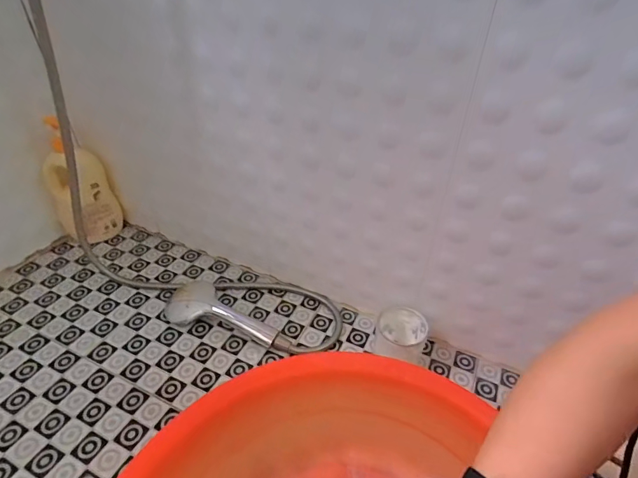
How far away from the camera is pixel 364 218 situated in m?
0.570

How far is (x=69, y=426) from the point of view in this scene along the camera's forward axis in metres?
0.535

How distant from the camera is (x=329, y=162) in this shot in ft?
1.743

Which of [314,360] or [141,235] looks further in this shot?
[141,235]

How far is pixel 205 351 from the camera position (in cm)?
63.3

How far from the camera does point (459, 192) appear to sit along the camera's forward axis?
0.479 metres

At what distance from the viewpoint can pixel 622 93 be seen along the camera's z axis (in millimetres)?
351

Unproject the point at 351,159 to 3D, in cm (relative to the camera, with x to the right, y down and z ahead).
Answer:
(4.5, -10.9, 51.0)

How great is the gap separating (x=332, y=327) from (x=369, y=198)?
25.7cm

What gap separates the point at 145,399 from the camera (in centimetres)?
56.8

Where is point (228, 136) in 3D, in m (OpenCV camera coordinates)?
(-0.138, -0.157, 0.584)

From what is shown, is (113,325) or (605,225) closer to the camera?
(605,225)

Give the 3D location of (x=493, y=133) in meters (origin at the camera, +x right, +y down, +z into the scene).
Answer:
(0.198, -0.119, 0.418)

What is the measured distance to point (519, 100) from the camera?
0.386 m

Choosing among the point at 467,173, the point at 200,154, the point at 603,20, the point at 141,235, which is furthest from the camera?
the point at 141,235

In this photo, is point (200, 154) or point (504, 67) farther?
point (200, 154)

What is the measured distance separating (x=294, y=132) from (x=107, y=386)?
47.1cm

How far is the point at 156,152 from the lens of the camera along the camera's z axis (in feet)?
2.184

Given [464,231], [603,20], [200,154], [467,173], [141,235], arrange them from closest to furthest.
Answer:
[603,20]
[467,173]
[464,231]
[200,154]
[141,235]

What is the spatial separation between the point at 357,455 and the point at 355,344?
0.180m

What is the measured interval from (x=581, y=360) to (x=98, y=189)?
0.820 metres

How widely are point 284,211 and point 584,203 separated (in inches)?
16.48

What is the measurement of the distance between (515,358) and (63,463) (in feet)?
2.128
